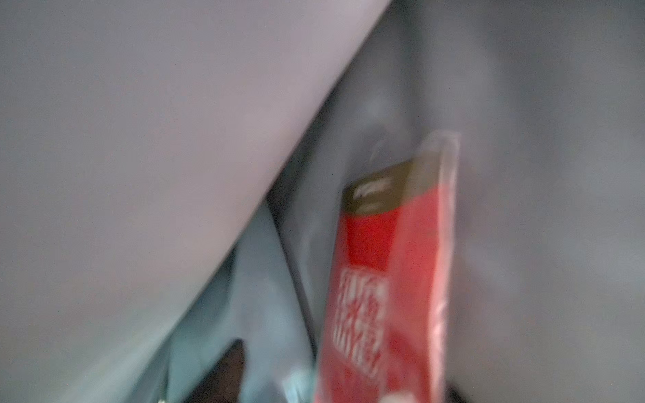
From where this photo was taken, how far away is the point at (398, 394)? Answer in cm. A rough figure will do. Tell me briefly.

Roughly 8 centimeters from the viewpoint.

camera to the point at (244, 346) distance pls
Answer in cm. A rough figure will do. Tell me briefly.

9 centimeters or so.

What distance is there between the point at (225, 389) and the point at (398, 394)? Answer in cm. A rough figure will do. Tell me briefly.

approx 6 centimeters

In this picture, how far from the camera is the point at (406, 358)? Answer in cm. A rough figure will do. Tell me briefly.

It's 8 centimeters away.

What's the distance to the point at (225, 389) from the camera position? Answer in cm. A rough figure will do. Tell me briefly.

Approximately 7 centimeters.

